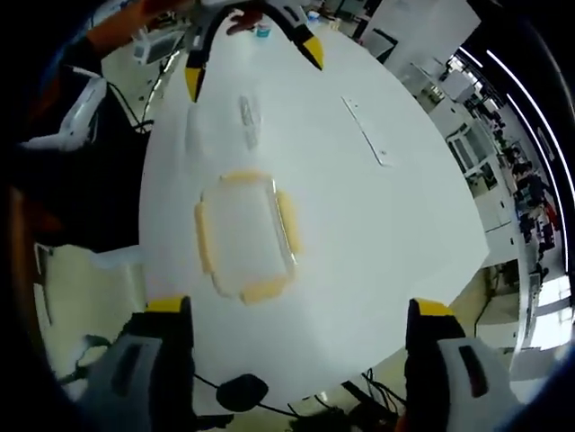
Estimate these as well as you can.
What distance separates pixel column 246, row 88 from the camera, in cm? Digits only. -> 44.2
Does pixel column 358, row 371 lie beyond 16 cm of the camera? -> yes
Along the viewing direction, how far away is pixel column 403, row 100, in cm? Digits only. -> 70.7
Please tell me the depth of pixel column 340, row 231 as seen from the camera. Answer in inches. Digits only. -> 14.3
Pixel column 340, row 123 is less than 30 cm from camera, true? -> no
